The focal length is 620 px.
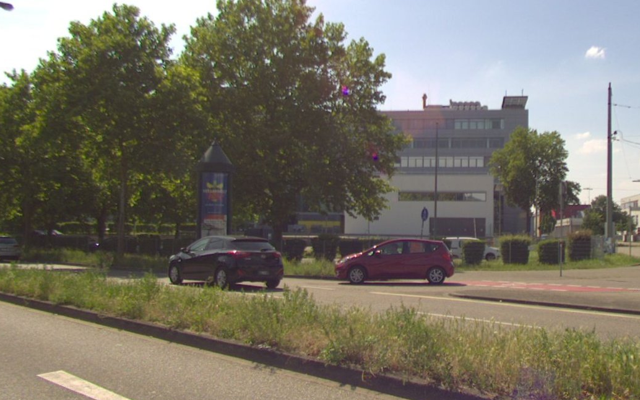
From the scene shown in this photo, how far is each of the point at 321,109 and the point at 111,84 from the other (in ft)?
33.9

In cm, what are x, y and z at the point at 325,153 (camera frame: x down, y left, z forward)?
(-251, -41, 3470)

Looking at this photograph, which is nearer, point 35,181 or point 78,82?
point 78,82

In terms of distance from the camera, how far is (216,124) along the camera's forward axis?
39027 mm

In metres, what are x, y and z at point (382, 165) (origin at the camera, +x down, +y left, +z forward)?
(-2.03, -3.88, 37.38)

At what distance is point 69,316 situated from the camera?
10.8m

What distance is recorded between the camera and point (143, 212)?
160 ft

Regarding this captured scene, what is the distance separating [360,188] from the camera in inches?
1496

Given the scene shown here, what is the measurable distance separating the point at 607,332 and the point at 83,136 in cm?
2947

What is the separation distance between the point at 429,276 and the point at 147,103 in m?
17.2

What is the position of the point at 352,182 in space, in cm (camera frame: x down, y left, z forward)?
(-97, -195, 3555)

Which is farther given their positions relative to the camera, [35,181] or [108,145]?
[35,181]

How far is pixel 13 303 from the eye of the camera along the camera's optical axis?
13061 millimetres

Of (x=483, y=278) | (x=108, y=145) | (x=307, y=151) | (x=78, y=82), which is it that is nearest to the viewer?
(x=483, y=278)

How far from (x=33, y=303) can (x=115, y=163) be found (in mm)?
22201

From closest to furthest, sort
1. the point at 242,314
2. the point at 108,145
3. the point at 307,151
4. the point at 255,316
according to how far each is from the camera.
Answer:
the point at 255,316 < the point at 242,314 < the point at 108,145 < the point at 307,151

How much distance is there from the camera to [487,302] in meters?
14.3

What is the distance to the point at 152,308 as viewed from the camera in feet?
32.0

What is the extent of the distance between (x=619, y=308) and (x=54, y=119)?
2891 cm

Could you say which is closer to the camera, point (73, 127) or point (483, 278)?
point (483, 278)

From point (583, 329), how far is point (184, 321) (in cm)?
609

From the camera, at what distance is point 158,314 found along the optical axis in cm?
932

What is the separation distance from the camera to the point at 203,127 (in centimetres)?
3289
